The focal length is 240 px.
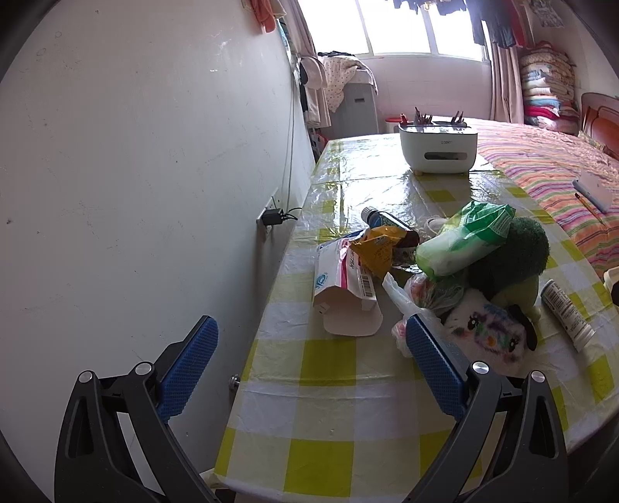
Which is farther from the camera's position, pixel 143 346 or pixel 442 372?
pixel 143 346

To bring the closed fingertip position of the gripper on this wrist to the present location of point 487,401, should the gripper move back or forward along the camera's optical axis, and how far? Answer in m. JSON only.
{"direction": "back", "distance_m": 0.085}

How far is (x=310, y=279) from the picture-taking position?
33.1 centimetres

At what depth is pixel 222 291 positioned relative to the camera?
547 millimetres

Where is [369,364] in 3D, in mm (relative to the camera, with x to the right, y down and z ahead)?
(58, 109, 214)

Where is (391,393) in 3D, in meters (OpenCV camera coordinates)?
(0.074, 0.128, 0.183)

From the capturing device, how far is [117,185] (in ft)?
0.881

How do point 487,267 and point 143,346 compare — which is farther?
point 143,346

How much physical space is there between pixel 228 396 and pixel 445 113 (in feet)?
10.225

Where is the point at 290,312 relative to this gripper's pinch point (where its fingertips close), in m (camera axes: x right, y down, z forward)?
(-0.025, 0.038, 0.160)

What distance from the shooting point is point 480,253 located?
0.161 meters

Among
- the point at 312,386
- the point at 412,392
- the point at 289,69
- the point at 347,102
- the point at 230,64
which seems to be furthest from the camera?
the point at 347,102

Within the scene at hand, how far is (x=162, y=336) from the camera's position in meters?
0.344

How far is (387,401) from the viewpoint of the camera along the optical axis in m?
0.179

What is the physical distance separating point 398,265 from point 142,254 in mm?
391

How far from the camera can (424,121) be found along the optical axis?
1.734ft

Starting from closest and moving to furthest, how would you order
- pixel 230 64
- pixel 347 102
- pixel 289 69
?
pixel 230 64, pixel 289 69, pixel 347 102

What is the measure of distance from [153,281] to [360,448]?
38.7 centimetres

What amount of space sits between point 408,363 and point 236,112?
0.782m

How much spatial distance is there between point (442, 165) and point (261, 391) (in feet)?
1.905

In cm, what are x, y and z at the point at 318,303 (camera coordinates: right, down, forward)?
(0.8, 5.2, 25.3)

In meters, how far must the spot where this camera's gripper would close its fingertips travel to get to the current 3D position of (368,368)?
0.125

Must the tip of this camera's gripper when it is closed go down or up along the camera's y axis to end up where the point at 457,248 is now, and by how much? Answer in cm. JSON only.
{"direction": "up", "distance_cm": 4.0}

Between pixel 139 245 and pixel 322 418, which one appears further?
pixel 139 245

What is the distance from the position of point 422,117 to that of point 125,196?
69.5cm

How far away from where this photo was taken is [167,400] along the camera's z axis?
60 millimetres

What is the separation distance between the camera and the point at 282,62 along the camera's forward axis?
3.609ft
